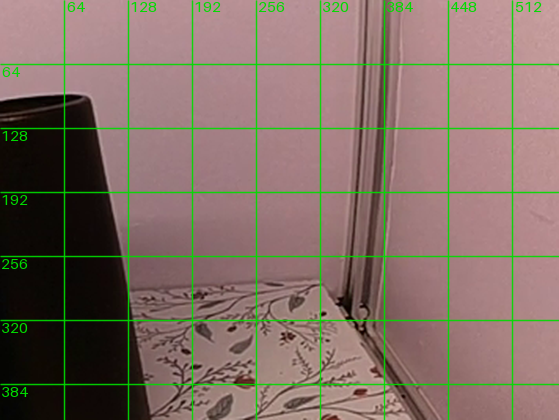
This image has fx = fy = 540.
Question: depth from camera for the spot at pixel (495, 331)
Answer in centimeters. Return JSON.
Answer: {"result_cm": 33.7}

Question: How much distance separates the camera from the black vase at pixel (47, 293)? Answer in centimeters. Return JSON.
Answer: {"result_cm": 23.0}

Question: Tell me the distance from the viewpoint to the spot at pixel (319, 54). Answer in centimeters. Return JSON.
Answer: {"result_cm": 49.2}

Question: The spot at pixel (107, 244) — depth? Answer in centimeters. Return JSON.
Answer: {"result_cm": 25.2}

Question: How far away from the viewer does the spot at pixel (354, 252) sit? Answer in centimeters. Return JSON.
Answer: {"result_cm": 54.7}

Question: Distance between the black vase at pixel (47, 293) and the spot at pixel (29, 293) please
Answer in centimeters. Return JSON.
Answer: {"result_cm": 0.9}

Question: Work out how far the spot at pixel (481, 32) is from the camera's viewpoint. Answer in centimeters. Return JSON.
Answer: {"result_cm": 34.4}

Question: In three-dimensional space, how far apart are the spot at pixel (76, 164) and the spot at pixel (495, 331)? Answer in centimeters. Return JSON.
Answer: {"result_cm": 28.1}

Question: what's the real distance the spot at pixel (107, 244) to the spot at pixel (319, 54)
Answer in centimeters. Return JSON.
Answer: {"result_cm": 31.5}

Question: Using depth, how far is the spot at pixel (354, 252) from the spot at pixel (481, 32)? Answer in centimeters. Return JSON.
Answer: {"result_cm": 27.2}

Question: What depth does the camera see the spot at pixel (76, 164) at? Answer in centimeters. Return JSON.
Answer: {"result_cm": 23.0}

